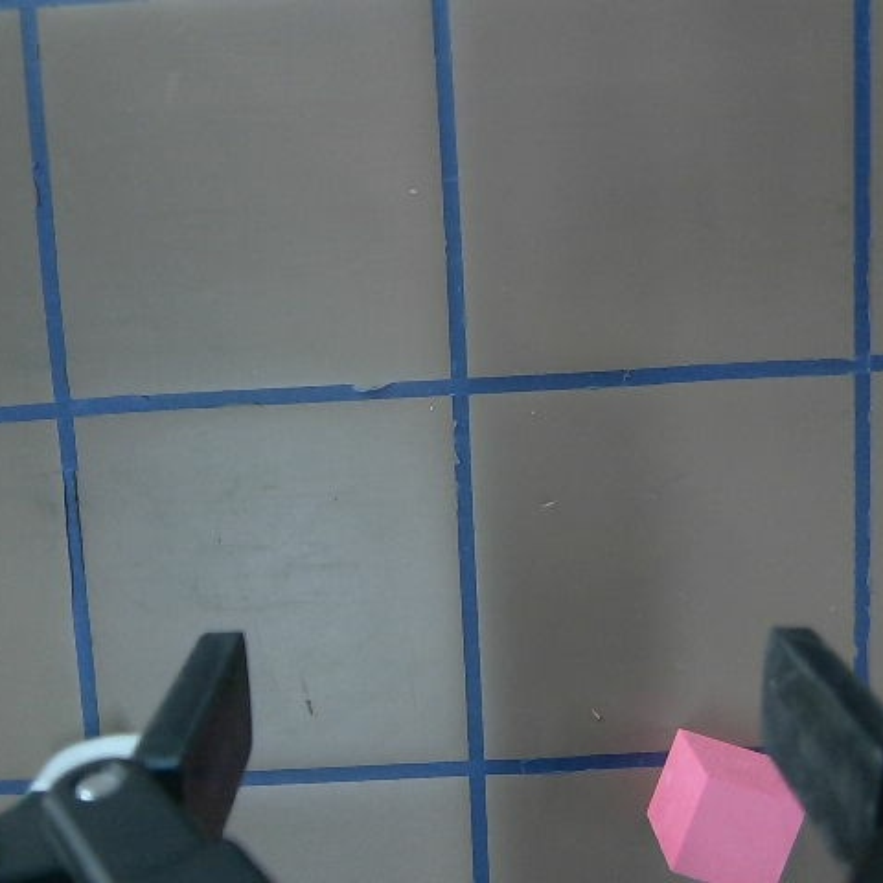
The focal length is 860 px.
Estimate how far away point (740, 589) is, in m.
0.52
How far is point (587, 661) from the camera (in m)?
0.52
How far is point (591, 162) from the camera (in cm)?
49.6
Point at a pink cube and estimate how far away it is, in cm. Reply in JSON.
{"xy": [725, 814], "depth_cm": 46.0}
